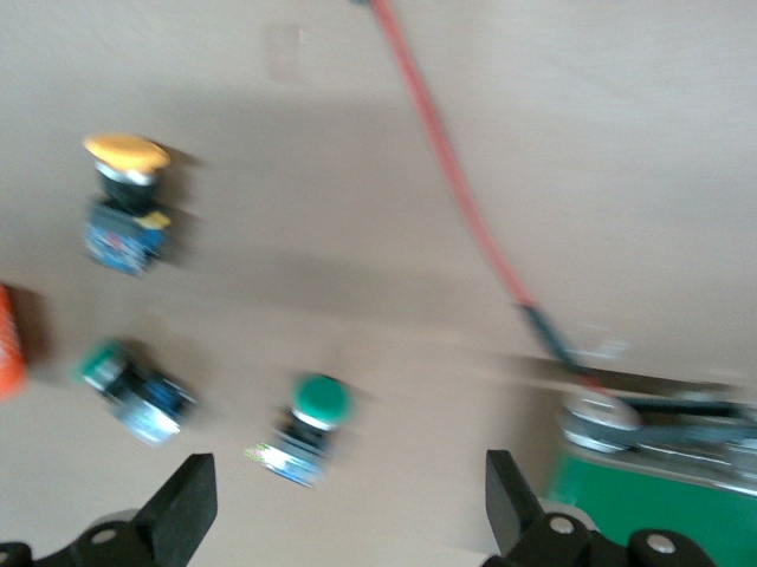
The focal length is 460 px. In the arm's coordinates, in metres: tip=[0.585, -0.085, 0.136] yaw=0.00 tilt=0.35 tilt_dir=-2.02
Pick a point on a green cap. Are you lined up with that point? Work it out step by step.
Green cap: at (322, 398)
Where the gripper would land: (400, 296)
Error right in the picture ≈ -0.052 m
Error up in the picture ≈ -0.069 m
Picture right, in the arm's axes = (cos(yaw), sin(yaw)) = (cos(0.00), sin(0.00)) = (1.000, 0.000)
Picture up, in the arm's axes = (-sin(yaw), cos(yaw)) = (0.000, 1.000)
Move = error right * picture right + error up * picture up = -0.052 * (1.000, 0.000) + (-0.069) * (0.000, 1.000) = (-0.052, -0.069) m
Target = tip + move = (0.585, -0.085) + (-0.052, -0.069) = (0.533, -0.154) m
Distance to move = sqrt((-0.052)^2 + (-0.069)^2) = 0.086 m
Lined up (within 0.02 m)? 0.086 >= 0.02, so no
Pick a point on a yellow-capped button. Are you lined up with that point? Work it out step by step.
Yellow-capped button: at (127, 152)
Where the gripper would land: (400, 296)
Error right in the picture ≈ -0.155 m
Error up in the picture ≈ 0.094 m
Picture right, in the arm's axes = (cos(yaw), sin(yaw)) = (cos(0.00), sin(0.00)) = (1.000, 0.000)
Picture up, in the arm's axes = (-sin(yaw), cos(yaw)) = (0.000, 1.000)
Move = error right * picture right + error up * picture up = -0.155 * (1.000, 0.000) + 0.094 * (0.000, 1.000) = (-0.155, 0.094) m
Target = tip + move = (0.585, -0.085) + (-0.155, 0.094) = (0.430, 0.009) m
Distance to move = sqrt((-0.155)^2 + 0.094^2) = 0.181 m
Lined up (within 0.02 m)? 0.181 >= 0.02, so no
